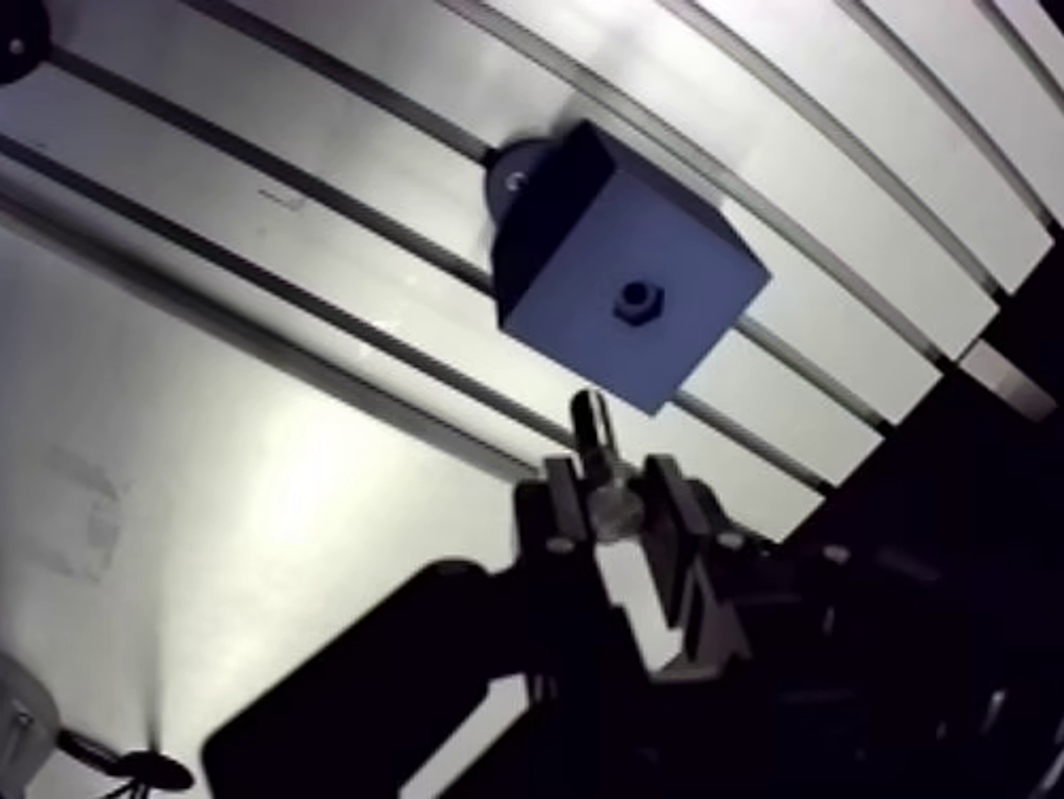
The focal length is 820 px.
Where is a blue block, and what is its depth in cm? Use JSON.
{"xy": [631, 275], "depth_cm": 28.4}
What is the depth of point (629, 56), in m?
0.304
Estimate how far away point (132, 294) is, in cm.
34.8
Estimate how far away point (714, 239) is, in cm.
27.8
